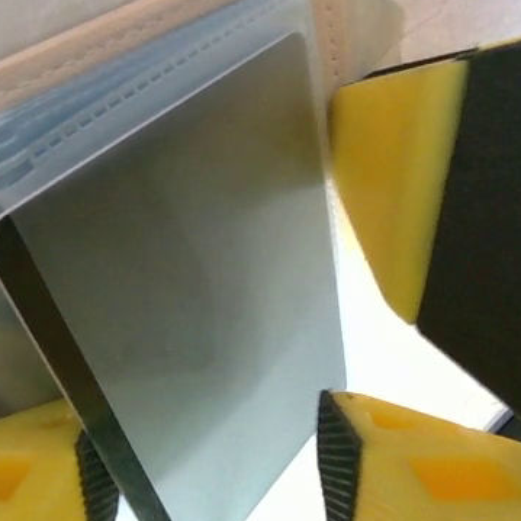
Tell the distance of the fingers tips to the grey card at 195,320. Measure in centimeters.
1.8cm.

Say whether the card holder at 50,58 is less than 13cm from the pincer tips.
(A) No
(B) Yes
(B)

